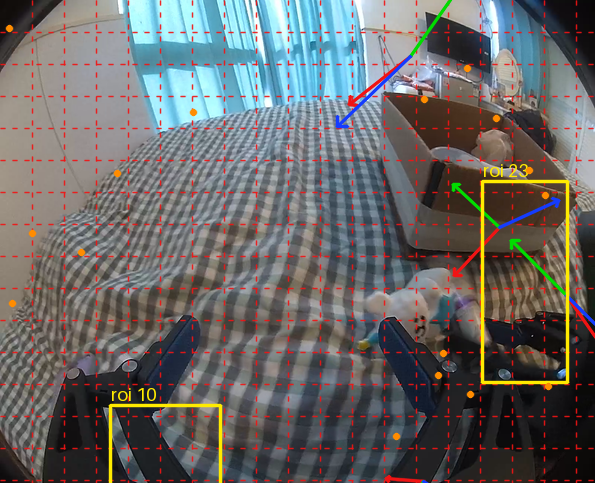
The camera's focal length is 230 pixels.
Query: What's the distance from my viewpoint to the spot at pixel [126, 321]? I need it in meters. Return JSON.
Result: {"answer_m": 0.179}
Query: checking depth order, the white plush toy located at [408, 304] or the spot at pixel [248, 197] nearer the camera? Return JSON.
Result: {"answer": "white plush toy located at [408, 304]"}
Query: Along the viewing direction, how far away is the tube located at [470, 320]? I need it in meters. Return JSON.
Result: {"answer_m": 0.123}
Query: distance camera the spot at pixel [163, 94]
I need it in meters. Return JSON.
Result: {"answer_m": 0.635}
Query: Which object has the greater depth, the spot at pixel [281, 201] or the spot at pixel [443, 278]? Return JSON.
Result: {"answer": "spot at pixel [281, 201]"}
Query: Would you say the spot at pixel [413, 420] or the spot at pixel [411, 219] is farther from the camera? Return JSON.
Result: {"answer": "spot at pixel [411, 219]"}
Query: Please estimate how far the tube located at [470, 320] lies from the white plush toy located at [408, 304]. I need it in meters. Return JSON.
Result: {"answer_m": 0.058}
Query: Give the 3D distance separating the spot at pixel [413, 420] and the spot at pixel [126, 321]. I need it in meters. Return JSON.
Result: {"answer_m": 0.258}
